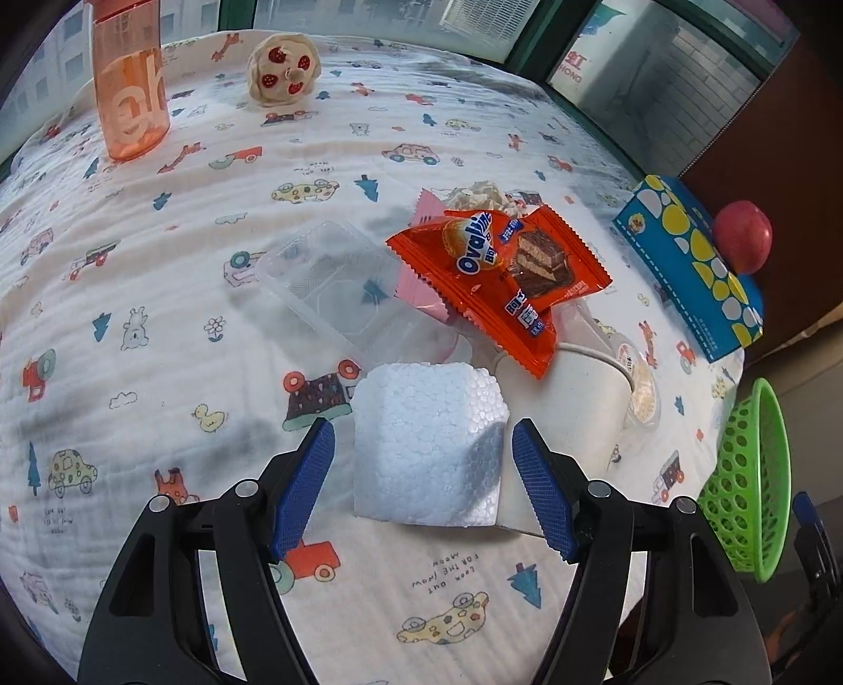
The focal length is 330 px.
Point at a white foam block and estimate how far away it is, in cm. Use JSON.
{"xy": [428, 427], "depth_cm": 11.6}
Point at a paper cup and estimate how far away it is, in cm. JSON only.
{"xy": [578, 405], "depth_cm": 12.7}
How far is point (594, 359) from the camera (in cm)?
13.4
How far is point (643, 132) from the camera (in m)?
0.77
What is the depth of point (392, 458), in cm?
11.2
